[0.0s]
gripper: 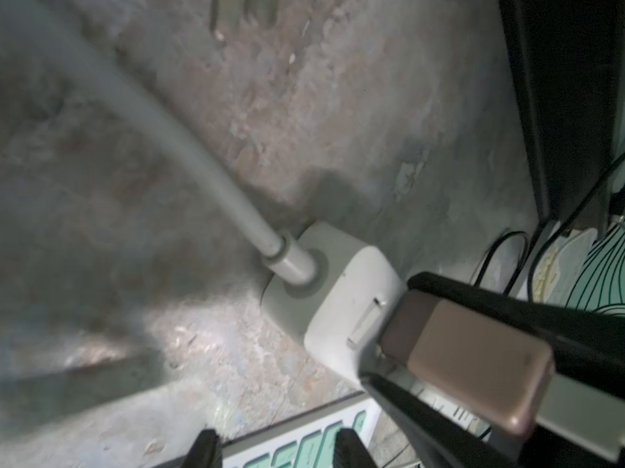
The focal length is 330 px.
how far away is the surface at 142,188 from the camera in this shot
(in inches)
3.1 inches.
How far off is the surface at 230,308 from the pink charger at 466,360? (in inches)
3.0 inches.
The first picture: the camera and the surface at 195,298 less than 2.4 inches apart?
No.
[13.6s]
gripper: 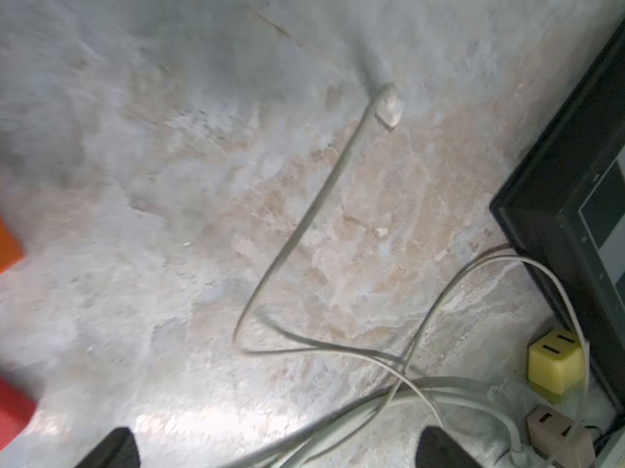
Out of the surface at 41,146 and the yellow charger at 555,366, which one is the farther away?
The yellow charger at 555,366.
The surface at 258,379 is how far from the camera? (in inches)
7.5 inches.
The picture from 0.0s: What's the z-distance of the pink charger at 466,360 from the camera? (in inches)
4.2 inches.
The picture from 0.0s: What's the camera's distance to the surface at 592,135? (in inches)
8.3 inches.
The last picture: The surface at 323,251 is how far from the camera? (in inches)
7.8 inches.
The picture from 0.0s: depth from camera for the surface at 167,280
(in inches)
3.5 inches.
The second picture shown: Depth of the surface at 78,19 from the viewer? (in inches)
5.1 inches.
